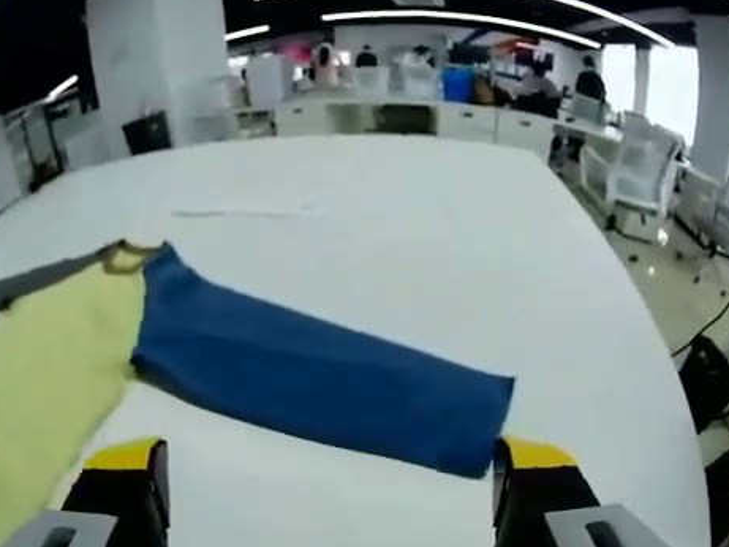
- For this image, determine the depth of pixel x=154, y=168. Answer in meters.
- 0.912 meters or so.
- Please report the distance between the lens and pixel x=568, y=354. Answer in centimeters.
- Maybe 25.4 centimeters.
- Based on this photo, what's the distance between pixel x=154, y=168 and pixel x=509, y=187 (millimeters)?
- It's about 1032 millimeters.
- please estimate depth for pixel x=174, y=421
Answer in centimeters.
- Depth: 20.4 centimeters.
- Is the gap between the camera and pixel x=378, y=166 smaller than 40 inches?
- yes
